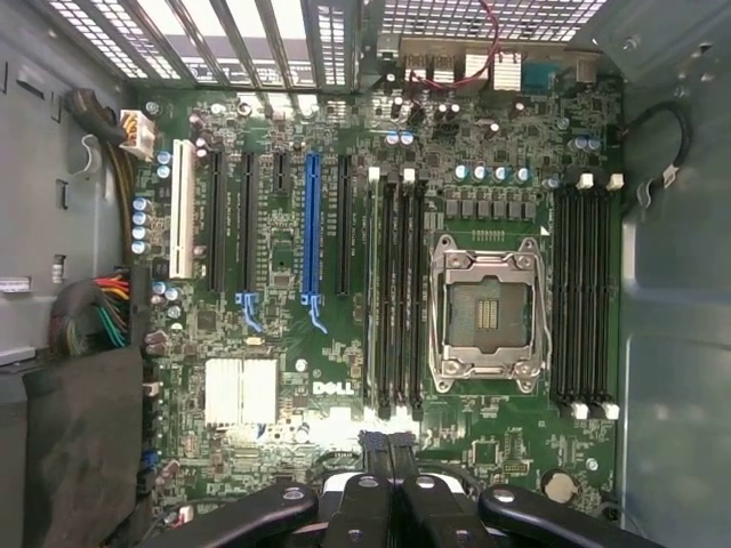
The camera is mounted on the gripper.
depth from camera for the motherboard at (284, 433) ~29.3 centimetres
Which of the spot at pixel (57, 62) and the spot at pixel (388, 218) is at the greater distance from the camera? The spot at pixel (388, 218)
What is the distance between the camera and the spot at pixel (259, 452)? ~29.3 centimetres
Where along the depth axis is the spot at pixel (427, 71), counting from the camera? ~29.0 centimetres
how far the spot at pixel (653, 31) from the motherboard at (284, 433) ~30.5 centimetres
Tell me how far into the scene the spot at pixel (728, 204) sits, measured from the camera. ~22.2 centimetres
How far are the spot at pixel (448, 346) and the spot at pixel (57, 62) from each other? ~26.9 centimetres
